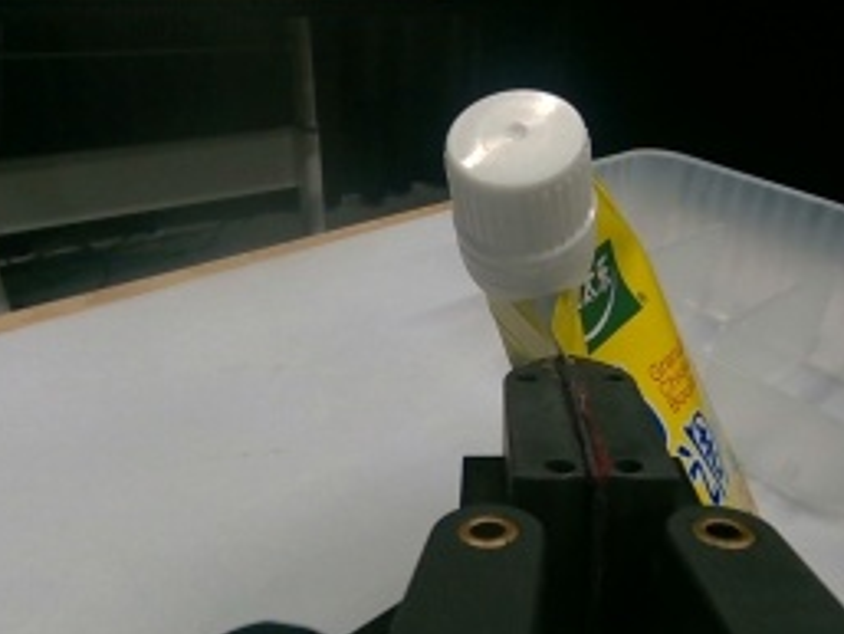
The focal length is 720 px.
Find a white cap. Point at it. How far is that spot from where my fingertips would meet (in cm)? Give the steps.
Where the fingertips would meet: at (553, 425), depth: about 11.4 cm
White cap: at (520, 169), depth: about 11.1 cm
Ahead = object depth - fingertip depth = 11.1 - 11.4 = -0.3 cm
Right of the fingertips: about -0.5 cm
Down from the fingertips: about -4.0 cm
Distance = sqrt(ahead^2 + right^2 + down^2) = sqrt((-0.3)^2 + (-0.5)^2 + (-4.0)^2) = 4.0 cm
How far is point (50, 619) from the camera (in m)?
0.29
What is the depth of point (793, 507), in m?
0.38
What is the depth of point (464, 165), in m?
0.11
